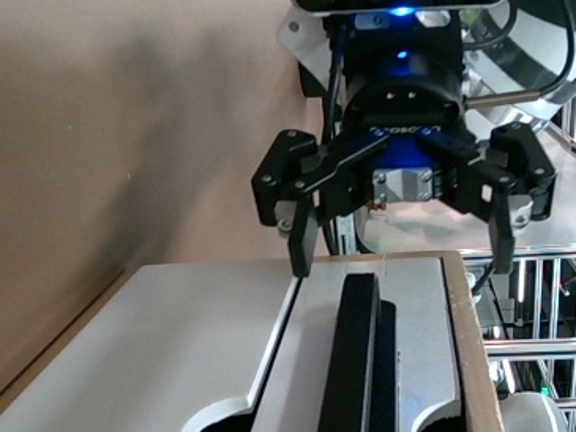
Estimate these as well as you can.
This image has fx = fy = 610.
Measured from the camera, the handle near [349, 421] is 170 mm away.
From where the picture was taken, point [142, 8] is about 460 mm away.
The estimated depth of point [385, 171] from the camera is 357 mm.
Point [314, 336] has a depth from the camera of 286 mm.
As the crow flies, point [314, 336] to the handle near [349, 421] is 116 mm.
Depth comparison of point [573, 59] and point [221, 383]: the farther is point [573, 59].
